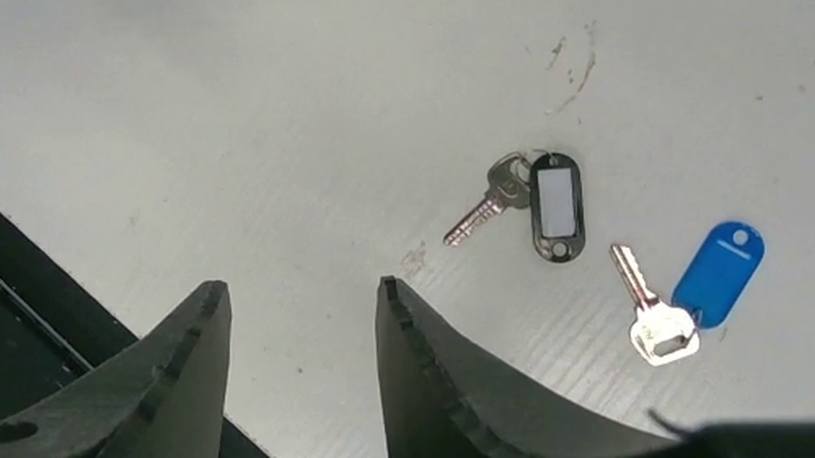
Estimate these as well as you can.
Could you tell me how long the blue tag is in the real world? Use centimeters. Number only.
4.4
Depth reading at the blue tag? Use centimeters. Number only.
29.2
